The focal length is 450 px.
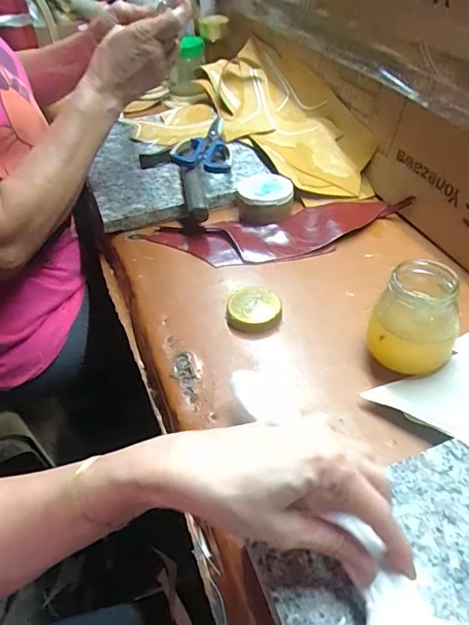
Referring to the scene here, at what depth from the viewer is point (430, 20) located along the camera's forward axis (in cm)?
44.2

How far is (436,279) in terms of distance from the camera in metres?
0.372

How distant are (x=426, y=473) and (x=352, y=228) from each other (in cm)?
30.8

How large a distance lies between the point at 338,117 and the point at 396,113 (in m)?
0.116

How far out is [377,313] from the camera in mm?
383

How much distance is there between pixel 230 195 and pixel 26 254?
259 mm

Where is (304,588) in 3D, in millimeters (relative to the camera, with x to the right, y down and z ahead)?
(41, 164, 267)

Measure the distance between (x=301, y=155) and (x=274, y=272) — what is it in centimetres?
22.7

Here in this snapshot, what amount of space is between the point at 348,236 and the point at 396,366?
0.196m

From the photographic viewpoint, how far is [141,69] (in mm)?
465

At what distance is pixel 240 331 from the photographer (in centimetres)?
44.4

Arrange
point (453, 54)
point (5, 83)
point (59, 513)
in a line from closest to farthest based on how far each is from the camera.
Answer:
point (59, 513) < point (453, 54) < point (5, 83)

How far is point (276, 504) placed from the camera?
0.754 ft

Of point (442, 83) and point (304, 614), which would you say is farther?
point (442, 83)

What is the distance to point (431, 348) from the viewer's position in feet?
1.229

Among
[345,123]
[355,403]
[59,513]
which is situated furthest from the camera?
[345,123]

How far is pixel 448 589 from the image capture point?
0.264m

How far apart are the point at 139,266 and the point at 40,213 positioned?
119 mm

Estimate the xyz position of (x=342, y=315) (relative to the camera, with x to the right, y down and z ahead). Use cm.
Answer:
(10.9, 0.3, 45.4)

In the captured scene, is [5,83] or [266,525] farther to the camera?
[5,83]

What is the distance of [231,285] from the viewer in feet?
1.597

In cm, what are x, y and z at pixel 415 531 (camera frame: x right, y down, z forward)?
(11.5, 14.0, 28.8)

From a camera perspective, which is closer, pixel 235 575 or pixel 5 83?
pixel 235 575
